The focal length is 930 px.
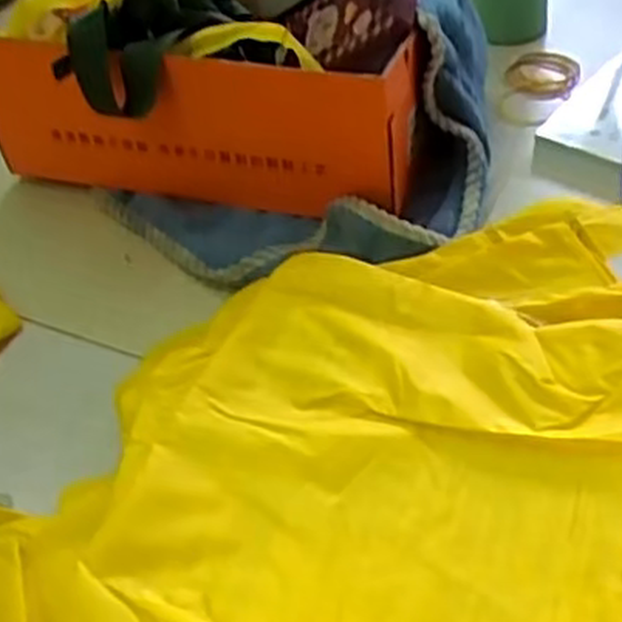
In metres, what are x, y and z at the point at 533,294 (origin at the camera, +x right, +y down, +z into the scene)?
(0.125, -0.009, 0.514)

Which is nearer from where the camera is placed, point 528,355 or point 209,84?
point 528,355

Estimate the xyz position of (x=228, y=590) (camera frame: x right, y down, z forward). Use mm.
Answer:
(-37, 125, 413)

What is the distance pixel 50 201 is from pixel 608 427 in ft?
1.468

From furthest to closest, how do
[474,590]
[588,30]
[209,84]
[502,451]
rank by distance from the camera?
[588,30] > [209,84] > [502,451] > [474,590]

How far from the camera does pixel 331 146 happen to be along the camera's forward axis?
0.592 meters

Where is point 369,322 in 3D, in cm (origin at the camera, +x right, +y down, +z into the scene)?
(3.2, 0.6, 51.0)

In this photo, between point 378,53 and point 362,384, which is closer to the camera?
point 362,384

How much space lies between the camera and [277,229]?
2.048ft

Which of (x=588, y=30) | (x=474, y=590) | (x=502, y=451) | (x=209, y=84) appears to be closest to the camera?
(x=474, y=590)

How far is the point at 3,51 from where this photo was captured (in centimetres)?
62.4

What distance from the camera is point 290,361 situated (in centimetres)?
49.7

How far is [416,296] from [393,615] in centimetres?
18.8

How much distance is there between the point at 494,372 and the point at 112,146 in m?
0.329

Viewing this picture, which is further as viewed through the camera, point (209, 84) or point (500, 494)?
point (209, 84)

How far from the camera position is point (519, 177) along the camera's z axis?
665 mm

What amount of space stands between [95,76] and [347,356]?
0.244 m

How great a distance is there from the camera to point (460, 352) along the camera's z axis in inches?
19.20

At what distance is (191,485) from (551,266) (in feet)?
0.785

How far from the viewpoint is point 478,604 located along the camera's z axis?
1.293 ft

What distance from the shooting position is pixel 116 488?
1.485 feet

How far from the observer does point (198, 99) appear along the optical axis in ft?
1.947

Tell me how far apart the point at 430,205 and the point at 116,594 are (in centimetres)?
35.8
